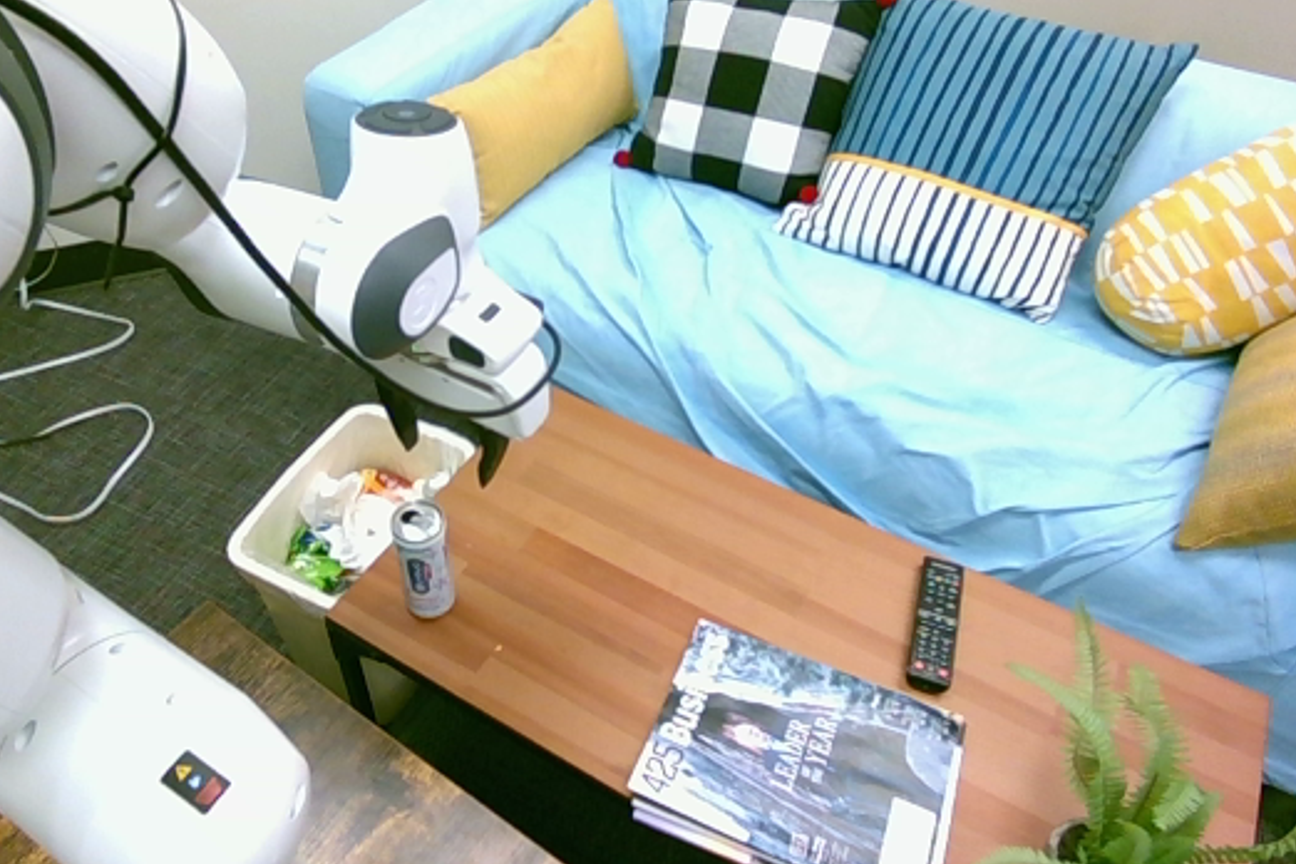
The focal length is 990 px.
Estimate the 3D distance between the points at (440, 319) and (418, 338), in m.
0.028
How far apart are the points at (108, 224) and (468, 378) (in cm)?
40.1
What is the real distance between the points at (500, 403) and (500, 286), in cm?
9.1
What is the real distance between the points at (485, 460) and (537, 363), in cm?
13.0
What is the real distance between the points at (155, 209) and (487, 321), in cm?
35.4
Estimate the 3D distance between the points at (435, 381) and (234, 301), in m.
0.204
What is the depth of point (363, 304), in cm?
61.0
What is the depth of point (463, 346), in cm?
73.4
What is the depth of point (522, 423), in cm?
77.6
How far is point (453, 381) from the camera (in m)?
0.797
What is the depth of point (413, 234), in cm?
62.5
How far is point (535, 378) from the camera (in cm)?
76.3
